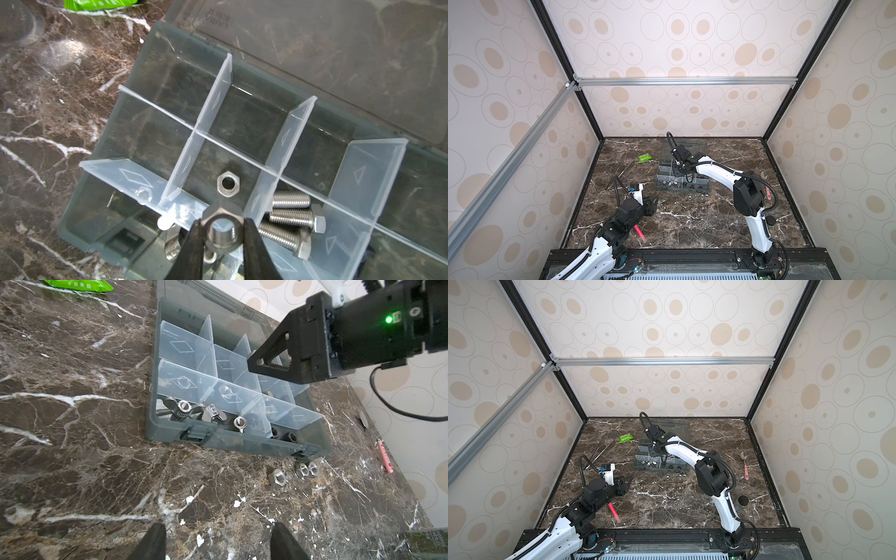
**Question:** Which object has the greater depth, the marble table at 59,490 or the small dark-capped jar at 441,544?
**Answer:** The small dark-capped jar

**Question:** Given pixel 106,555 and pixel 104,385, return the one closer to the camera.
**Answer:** Pixel 106,555

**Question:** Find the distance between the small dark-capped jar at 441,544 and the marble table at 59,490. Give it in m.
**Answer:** 0.606 meters

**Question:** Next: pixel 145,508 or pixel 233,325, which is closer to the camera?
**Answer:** Pixel 145,508

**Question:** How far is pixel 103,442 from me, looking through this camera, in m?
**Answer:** 0.199 meters

